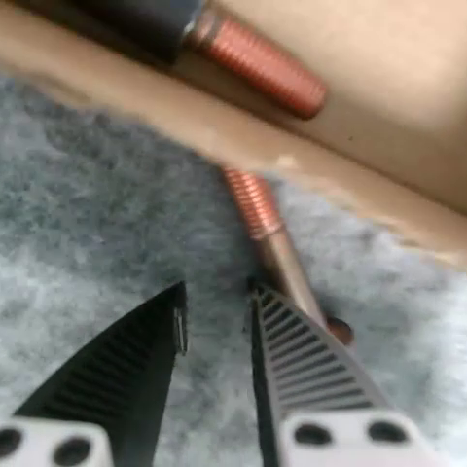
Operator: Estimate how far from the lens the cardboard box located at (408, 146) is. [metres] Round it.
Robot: 0.11 metres or so.
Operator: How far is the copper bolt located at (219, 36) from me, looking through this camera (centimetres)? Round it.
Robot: Around 9 centimetres.
